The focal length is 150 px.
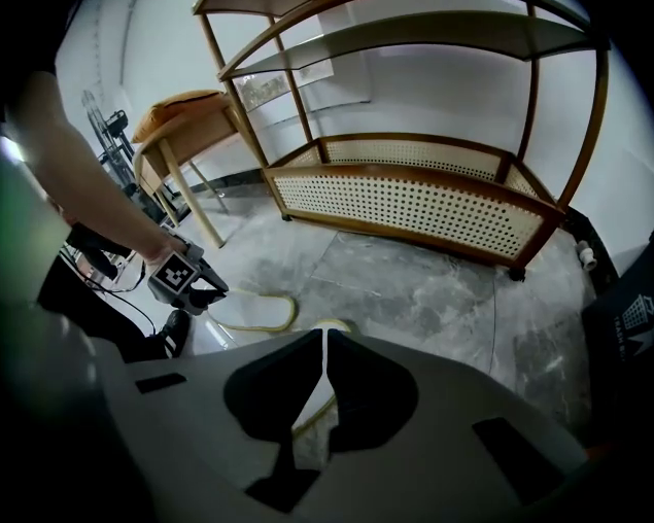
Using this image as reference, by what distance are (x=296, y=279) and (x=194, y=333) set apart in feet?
1.099

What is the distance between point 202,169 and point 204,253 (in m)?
1.082

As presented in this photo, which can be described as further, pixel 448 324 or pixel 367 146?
pixel 367 146

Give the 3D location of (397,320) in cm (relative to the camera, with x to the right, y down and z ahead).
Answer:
(12.6, 10.8, 25.9)

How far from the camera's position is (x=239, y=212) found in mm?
679

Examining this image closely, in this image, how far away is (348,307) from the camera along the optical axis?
0.296 meters

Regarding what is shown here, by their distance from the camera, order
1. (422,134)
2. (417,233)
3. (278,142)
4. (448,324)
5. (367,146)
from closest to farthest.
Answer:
(448,324), (417,233), (422,134), (367,146), (278,142)

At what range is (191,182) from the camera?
125.5cm

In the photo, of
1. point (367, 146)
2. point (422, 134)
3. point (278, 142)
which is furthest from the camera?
point (278, 142)

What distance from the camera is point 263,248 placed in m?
0.464

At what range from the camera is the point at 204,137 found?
1.228 ft

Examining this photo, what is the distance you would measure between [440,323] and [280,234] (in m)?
0.478

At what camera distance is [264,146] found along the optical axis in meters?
0.626

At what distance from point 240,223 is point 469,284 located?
2.561 ft

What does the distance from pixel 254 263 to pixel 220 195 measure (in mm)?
965

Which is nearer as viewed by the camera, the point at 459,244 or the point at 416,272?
the point at 459,244

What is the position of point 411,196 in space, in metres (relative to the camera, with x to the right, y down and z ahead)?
(0.146, -0.112, 0.237)

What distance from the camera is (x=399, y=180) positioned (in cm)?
22.7

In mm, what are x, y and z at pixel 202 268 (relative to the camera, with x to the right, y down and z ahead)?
(-250, 15, 263)

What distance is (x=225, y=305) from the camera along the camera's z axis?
0.364m

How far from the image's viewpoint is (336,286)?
330 mm

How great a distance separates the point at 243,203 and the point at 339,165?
2.244 ft

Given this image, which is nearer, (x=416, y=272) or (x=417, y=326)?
(x=417, y=326)
